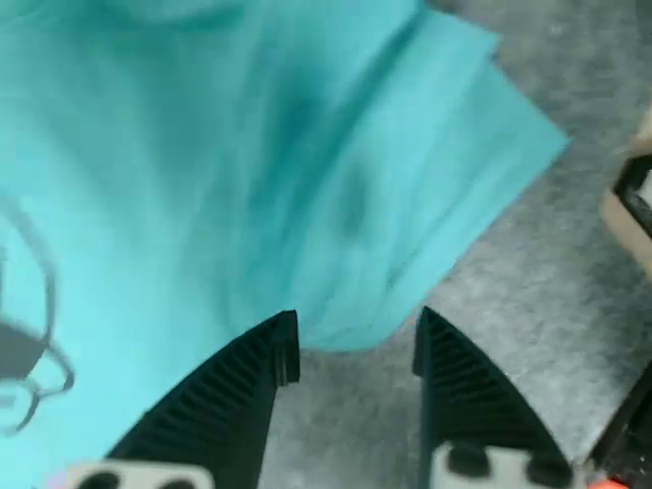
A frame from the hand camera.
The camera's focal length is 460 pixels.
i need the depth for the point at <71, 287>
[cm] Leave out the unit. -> 17
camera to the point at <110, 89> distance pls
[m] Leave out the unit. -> 0.13
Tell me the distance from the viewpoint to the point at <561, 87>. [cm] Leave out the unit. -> 13
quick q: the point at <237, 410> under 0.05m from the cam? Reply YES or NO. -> NO.
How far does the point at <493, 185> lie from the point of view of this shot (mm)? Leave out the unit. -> 150
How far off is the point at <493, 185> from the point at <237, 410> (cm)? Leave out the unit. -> 11
